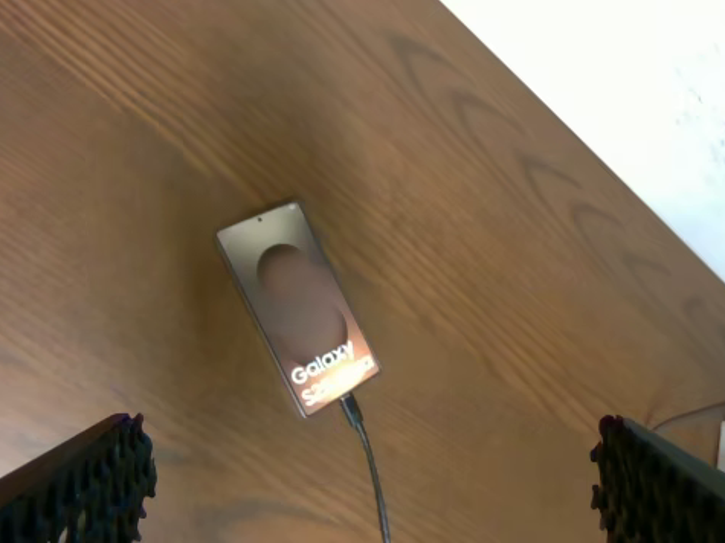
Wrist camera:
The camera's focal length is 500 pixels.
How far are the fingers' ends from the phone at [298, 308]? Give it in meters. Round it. 0.31 metres
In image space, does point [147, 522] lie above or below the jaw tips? below
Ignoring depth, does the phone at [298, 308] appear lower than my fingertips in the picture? no
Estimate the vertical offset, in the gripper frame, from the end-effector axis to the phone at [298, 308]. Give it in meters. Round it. 0.13 metres down
